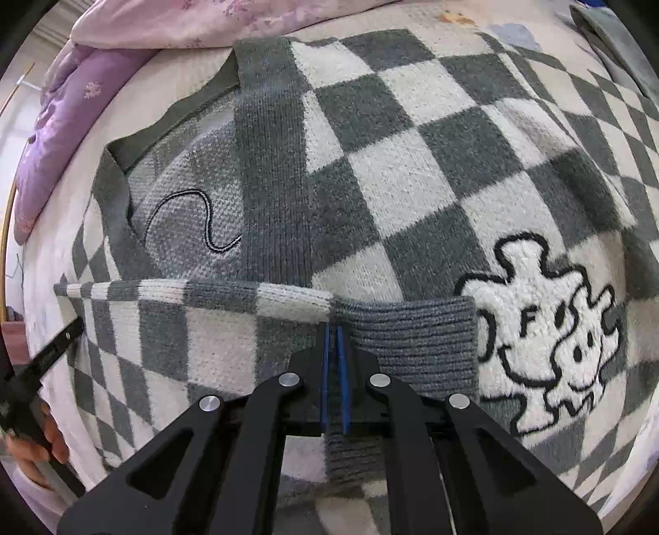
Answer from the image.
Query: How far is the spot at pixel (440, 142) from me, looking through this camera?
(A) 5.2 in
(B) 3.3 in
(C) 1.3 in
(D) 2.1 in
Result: (A) 5.2 in
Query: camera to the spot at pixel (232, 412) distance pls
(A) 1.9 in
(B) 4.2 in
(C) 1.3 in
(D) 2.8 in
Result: (D) 2.8 in
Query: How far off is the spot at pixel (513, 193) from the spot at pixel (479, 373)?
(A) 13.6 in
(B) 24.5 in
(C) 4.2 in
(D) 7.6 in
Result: (C) 4.2 in
